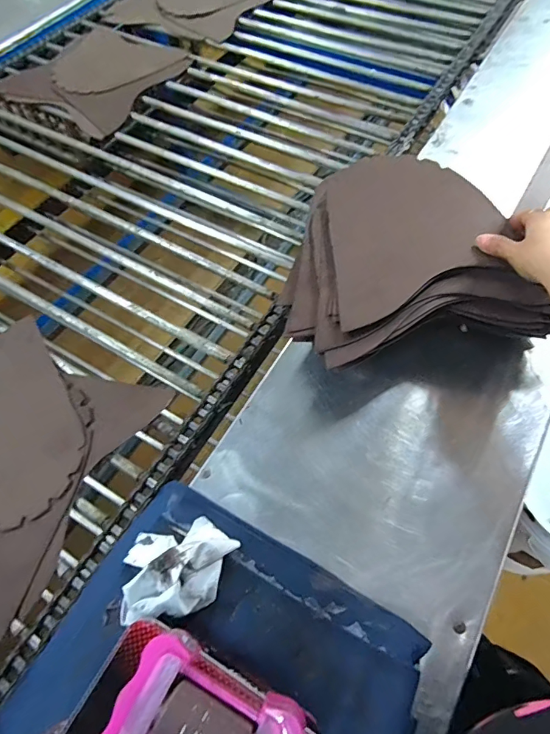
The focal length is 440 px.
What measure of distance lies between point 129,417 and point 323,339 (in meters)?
0.248

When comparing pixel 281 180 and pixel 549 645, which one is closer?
pixel 281 180

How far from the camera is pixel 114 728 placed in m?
0.259

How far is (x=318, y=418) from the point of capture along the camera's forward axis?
49.7 cm

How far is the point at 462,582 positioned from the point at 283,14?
1173 millimetres

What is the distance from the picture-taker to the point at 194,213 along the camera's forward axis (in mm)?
694

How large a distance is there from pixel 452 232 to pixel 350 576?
15.09 inches

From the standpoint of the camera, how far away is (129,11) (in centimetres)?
101.5

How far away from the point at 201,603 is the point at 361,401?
263mm

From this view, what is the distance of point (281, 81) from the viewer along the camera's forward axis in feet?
2.854

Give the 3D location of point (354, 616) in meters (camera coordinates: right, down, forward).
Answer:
(0.070, 0.222, 0.393)

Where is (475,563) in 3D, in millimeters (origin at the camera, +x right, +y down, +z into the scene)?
(187, 183, 413)

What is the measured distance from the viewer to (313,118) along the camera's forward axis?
0.795 metres

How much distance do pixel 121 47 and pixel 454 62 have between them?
669 mm

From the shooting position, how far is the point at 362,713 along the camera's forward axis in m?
0.358

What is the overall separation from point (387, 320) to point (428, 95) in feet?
1.957

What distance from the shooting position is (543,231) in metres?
0.418

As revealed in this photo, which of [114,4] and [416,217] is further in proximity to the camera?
[114,4]

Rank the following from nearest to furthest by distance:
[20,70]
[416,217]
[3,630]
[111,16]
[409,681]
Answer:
[409,681], [3,630], [416,217], [20,70], [111,16]

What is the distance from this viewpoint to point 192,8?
102.3cm

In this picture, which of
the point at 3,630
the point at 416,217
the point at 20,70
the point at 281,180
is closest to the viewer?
the point at 3,630

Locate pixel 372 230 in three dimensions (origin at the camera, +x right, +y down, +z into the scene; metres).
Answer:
(0.110, -0.155, 0.503)

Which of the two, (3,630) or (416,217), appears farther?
(416,217)
